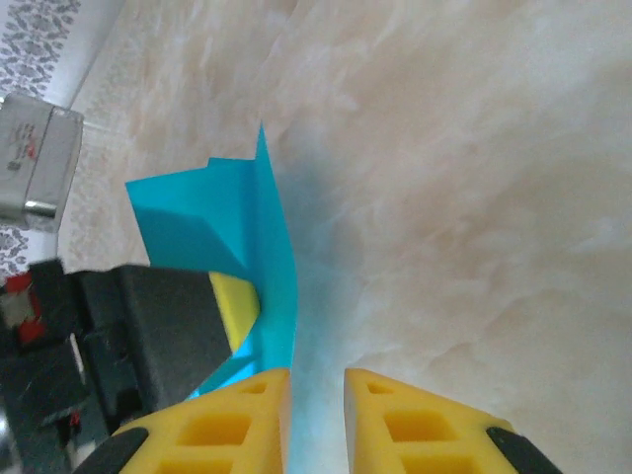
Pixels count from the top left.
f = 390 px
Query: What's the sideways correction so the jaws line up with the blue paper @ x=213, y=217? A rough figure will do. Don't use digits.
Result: left by forty-nine millimetres
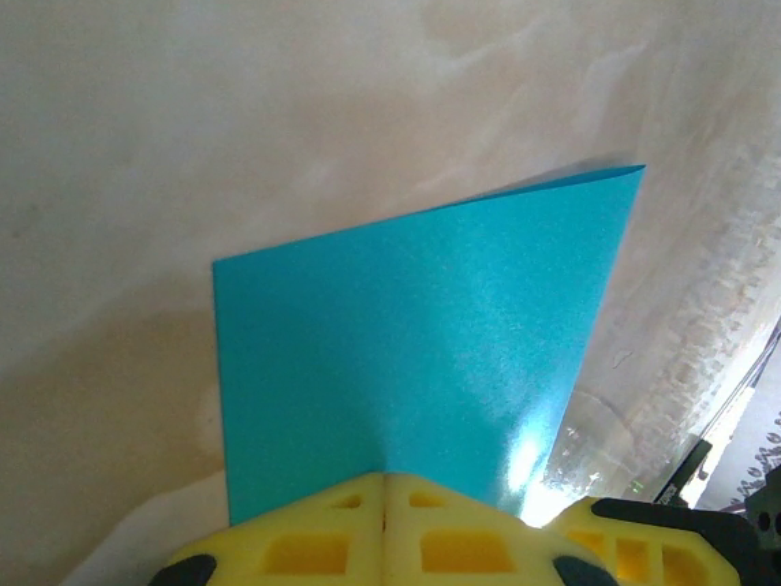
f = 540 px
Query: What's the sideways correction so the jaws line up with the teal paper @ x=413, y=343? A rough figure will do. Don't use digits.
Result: right by four millimetres
